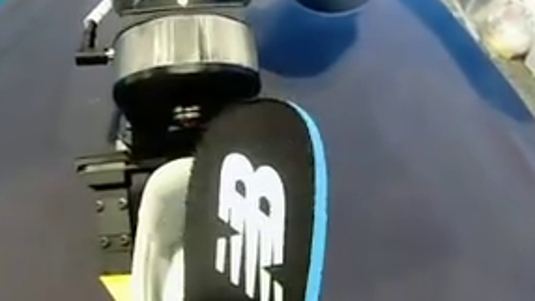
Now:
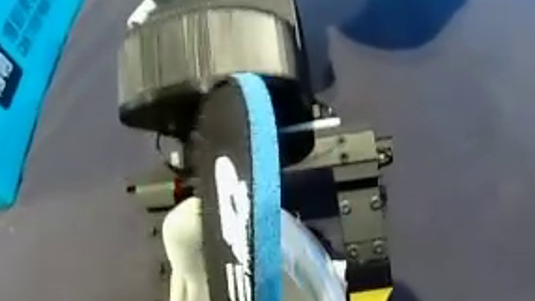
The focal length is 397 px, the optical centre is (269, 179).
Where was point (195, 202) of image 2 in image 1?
[178, 164]
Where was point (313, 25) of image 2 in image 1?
hidden
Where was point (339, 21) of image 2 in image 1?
hidden
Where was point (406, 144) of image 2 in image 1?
hidden
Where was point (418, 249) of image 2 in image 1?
hidden
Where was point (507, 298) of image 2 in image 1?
[398, 274]
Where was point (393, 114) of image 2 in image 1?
hidden
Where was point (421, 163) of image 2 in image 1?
hidden
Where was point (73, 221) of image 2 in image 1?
out of view
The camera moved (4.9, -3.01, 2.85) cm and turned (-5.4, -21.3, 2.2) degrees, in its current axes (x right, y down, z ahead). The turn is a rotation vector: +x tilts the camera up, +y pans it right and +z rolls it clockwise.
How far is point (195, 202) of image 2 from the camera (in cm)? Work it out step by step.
Match in image 1: (178, 164)
Lens distortion: small
With the camera's turn undone = (178, 164) rotated by (5.4, 21.3, -2.2) degrees = (326, 127)
Shift in x = 326 − 195 = 131 px
Pixels from centre = 326 − 269 = 57 px
Depth = (focal length × move right − pixels from centre × move ahead) ÷ shift = (397 × 4.9 − 57 × 2.85) ÷ 131 = (1945.3 − 162.45) ÷ 131 = 1782.85 ÷ 131 = 13.6 cm
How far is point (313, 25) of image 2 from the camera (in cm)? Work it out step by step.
Match in image 1: hidden, so can't triangulate
Estimated depth ≈ 33.1 cm
